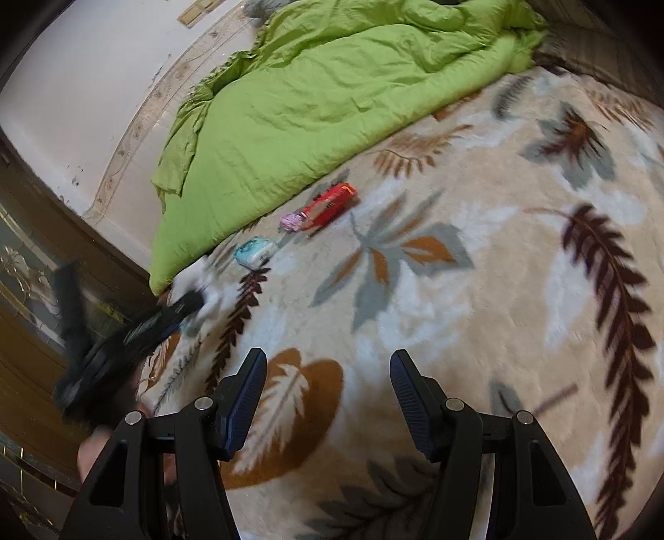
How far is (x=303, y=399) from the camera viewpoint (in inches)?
7.46

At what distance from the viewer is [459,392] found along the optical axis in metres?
0.12

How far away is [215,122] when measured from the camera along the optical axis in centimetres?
49.5

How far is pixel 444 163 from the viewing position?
246 mm

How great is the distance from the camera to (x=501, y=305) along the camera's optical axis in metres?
0.13

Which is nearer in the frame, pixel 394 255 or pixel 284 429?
pixel 284 429

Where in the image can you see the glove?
(203, 290)

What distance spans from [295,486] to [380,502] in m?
0.07

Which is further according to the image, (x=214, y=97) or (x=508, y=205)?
(x=214, y=97)

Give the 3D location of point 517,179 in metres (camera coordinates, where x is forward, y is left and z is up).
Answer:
(0.170, -0.174, 0.099)

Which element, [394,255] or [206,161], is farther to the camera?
[206,161]

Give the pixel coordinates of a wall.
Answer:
[83,83]

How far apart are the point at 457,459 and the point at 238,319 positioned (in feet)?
1.04

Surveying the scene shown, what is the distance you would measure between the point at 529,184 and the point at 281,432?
0.30 m

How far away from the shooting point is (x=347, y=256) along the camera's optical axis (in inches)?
10.35

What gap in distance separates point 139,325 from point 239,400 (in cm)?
12.6

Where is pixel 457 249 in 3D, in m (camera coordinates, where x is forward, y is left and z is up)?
(0.181, -0.102, 0.030)

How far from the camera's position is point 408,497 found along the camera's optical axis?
0.10 meters

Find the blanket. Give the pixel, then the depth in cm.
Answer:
(477, 312), 14.3 cm

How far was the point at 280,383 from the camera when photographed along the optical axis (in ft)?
0.71
